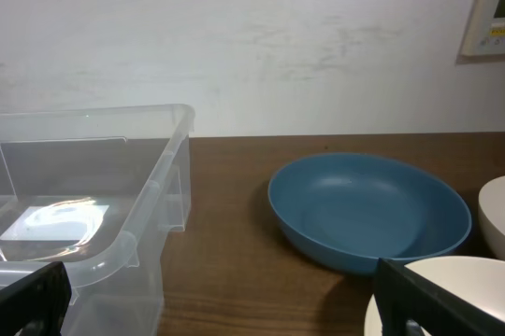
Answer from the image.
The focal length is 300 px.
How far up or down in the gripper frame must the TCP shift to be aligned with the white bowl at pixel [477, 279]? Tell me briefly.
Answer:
Should be 11.1 cm down.
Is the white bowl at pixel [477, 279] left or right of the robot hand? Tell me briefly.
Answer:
Easy: right.
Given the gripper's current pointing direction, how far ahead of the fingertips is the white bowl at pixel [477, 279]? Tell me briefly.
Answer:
Approximately 11.1 cm.
